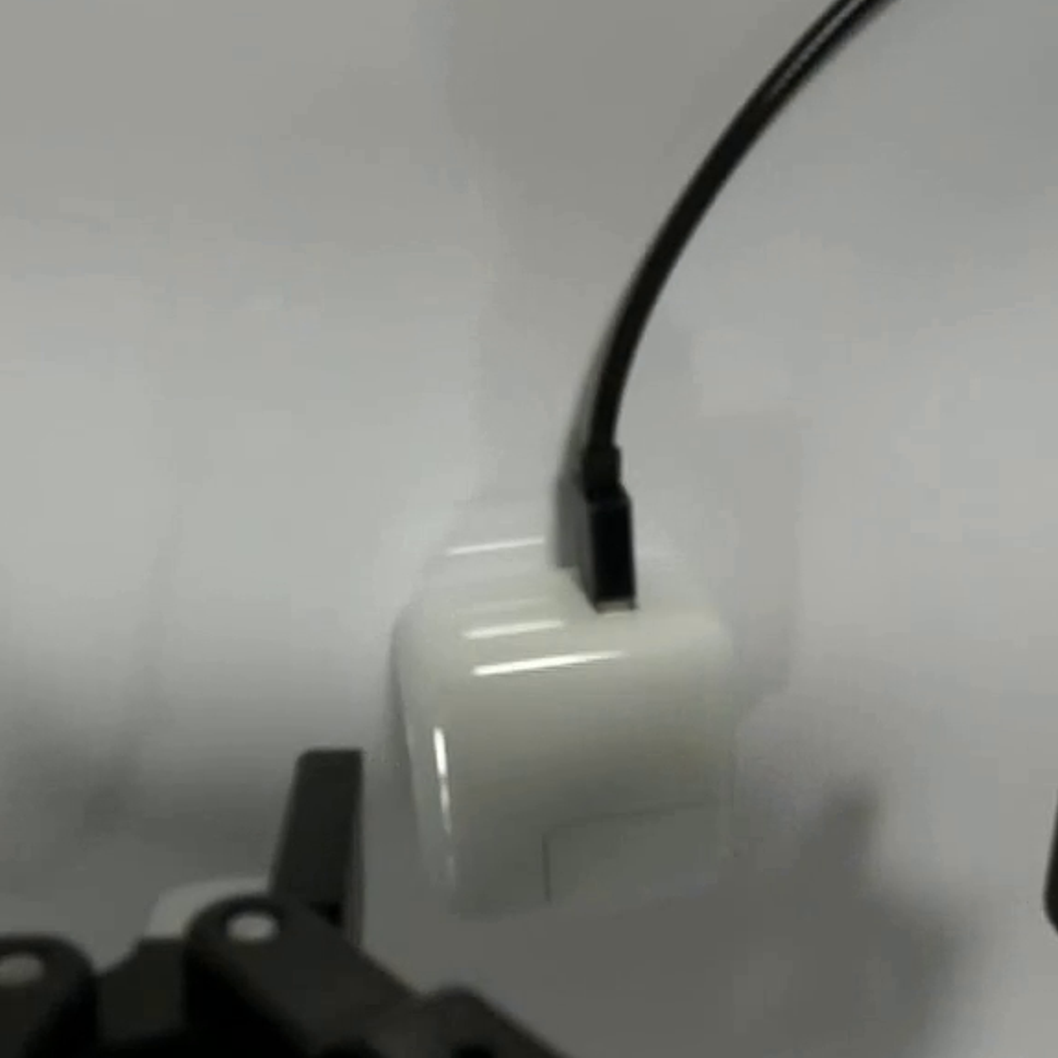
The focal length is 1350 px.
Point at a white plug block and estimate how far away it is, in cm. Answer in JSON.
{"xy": [563, 693], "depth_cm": 18.0}
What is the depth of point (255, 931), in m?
0.115
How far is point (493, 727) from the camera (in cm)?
18.1
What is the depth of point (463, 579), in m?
0.202
